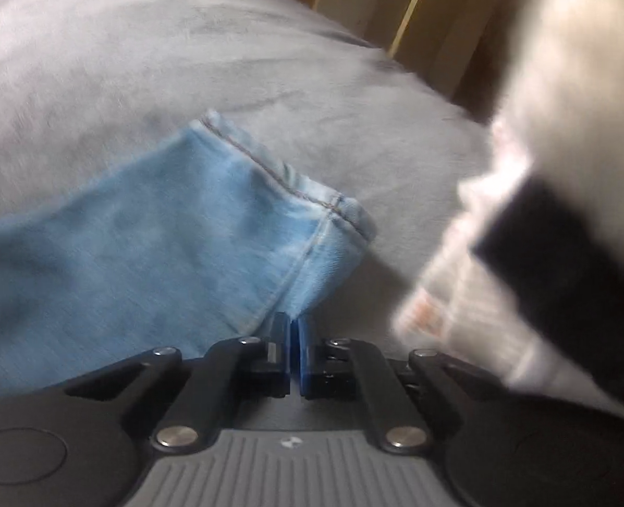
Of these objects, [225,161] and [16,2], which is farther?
[16,2]

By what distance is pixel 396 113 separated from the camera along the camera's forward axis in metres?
0.301

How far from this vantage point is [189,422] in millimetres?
62

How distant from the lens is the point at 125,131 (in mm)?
198

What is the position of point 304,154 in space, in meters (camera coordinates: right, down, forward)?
(-0.004, -0.059, 0.229)

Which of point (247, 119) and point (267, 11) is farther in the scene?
point (267, 11)

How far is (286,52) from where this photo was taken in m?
0.316

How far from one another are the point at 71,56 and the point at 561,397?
340 mm

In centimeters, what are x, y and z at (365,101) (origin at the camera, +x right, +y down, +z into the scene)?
(4.4, -12.2, 29.7)

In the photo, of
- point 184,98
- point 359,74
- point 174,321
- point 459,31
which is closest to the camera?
point 174,321

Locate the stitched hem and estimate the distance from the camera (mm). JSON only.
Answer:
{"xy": [278, 171], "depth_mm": 185}

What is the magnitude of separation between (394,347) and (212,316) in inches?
3.14

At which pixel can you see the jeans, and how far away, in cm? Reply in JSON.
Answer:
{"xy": [127, 244], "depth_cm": 15.3}

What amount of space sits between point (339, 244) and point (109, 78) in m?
0.200

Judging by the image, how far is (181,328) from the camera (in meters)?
0.139

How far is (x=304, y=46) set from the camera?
33.5cm

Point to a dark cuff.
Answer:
(562,267)

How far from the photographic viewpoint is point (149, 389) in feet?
0.238

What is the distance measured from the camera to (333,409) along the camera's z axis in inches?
5.15

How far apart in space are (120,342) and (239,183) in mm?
92
